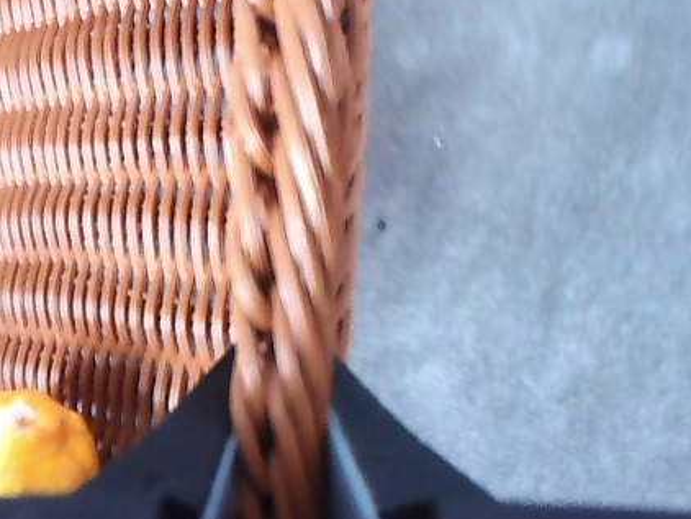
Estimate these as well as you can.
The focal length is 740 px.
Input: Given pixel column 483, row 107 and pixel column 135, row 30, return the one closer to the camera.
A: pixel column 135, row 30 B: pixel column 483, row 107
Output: A
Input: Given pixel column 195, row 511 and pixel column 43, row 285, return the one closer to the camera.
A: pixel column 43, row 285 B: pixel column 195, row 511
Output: B
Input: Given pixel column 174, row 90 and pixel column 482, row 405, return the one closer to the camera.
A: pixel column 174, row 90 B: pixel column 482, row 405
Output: A
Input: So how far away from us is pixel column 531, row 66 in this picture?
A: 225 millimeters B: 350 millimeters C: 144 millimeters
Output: A
